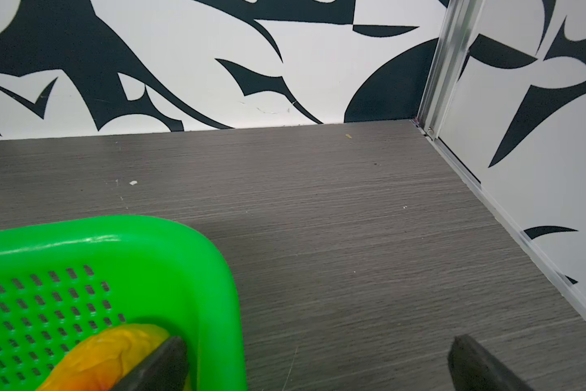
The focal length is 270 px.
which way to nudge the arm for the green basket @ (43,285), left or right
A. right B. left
B. left
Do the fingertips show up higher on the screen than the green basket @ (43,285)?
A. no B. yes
A. no
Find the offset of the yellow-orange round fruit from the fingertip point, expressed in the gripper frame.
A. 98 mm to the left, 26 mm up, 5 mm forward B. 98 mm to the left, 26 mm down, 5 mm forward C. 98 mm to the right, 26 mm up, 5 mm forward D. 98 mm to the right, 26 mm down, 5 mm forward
B. 98 mm to the left, 26 mm down, 5 mm forward
